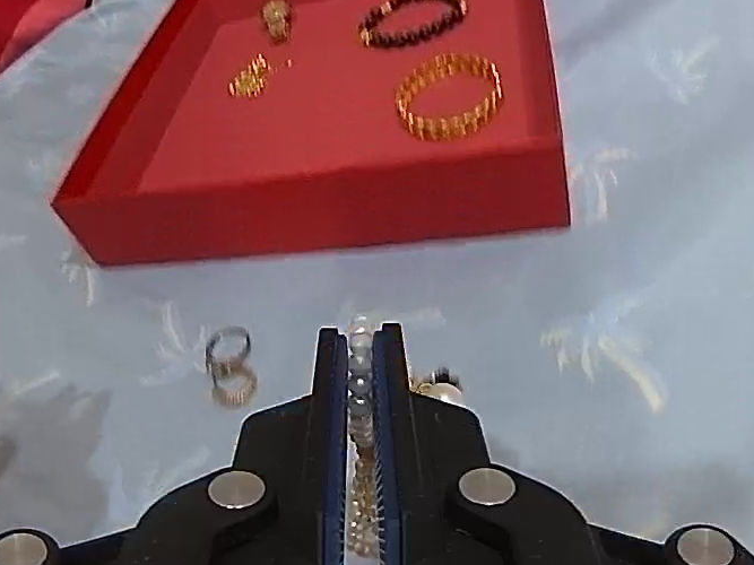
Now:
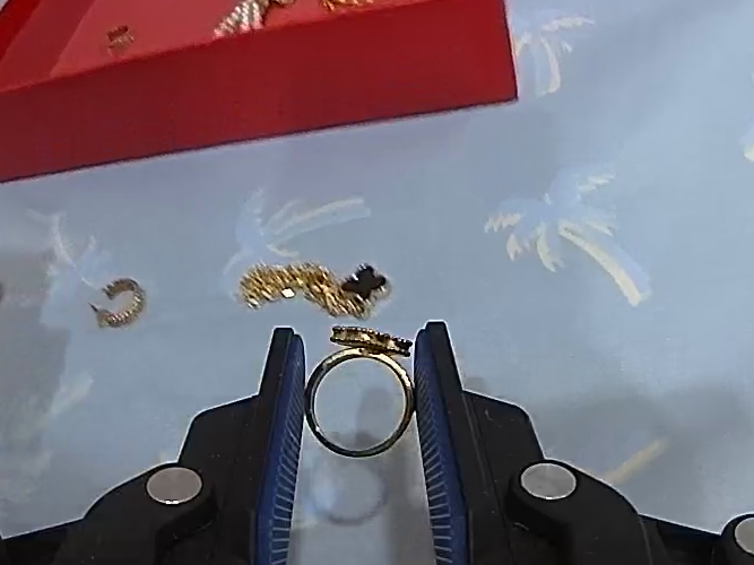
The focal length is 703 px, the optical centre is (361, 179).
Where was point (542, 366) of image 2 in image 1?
[580, 456]
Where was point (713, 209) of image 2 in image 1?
[725, 331]
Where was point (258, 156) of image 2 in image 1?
[349, 266]
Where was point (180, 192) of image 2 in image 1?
[281, 293]
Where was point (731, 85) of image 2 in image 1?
[750, 220]
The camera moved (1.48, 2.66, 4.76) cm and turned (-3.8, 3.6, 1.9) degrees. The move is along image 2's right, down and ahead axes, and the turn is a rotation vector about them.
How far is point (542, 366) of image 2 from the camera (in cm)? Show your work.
Same point in image 1: (580, 456)
Lens distortion: too large to triangulate
Depth: about 17.2 cm
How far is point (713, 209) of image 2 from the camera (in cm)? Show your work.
Same point in image 1: (725, 331)
Lens distortion: too large to triangulate
Depth: about 18.8 cm
